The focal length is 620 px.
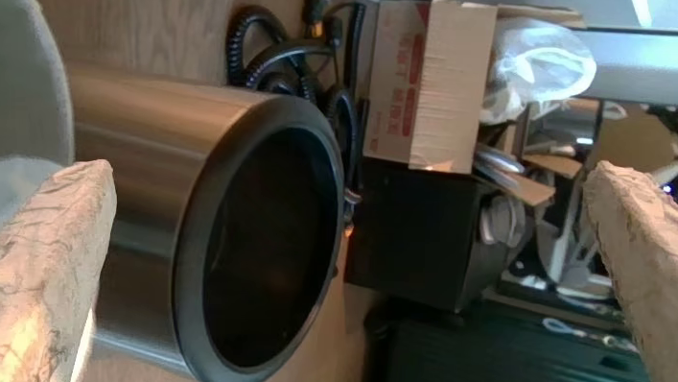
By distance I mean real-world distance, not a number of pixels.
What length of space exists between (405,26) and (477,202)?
37.3 cm

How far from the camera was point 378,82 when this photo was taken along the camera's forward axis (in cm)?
127.9

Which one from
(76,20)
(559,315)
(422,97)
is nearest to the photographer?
(76,20)

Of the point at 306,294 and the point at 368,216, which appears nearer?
the point at 306,294

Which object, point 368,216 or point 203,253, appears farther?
point 368,216

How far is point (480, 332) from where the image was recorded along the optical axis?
1.37 meters

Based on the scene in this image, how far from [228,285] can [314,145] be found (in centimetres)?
13.4

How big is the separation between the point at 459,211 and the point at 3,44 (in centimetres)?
102.5

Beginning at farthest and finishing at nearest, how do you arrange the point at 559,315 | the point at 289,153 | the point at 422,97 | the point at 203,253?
the point at 559,315 > the point at 422,97 > the point at 289,153 > the point at 203,253

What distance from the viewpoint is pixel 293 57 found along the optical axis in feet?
3.06

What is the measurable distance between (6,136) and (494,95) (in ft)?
3.38

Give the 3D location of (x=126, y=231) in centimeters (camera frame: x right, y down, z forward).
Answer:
(-13.1, 2.5, 37.3)

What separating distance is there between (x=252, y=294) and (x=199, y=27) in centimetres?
41.8

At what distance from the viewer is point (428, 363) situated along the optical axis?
56.20 inches

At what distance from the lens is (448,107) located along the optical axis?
115.4 cm

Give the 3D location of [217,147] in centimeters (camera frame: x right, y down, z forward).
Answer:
(-7.3, -2.5, 36.5)

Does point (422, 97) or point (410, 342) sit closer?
point (422, 97)

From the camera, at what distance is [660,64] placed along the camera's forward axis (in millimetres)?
1305

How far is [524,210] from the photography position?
128.0 centimetres

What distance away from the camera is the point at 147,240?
36.2 cm

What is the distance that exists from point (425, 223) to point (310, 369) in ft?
1.24

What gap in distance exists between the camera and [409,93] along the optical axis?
1251mm

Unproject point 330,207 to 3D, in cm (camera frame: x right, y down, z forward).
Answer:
(-0.8, 1.4, 50.5)
